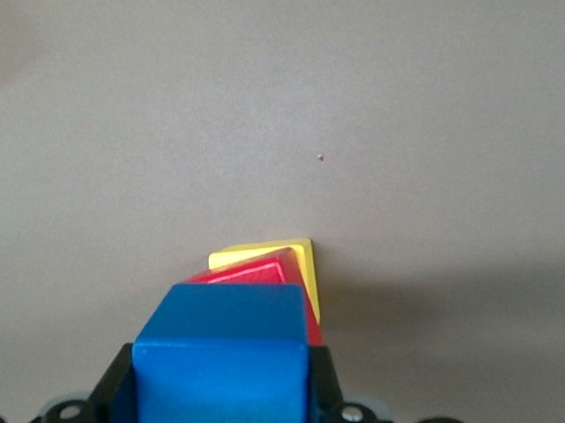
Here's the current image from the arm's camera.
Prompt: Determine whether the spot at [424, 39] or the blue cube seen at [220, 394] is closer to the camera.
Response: the blue cube seen at [220, 394]

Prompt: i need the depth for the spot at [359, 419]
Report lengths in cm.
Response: roughly 11.5 centimeters

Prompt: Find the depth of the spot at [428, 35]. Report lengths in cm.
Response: roughly 27.7 centimeters

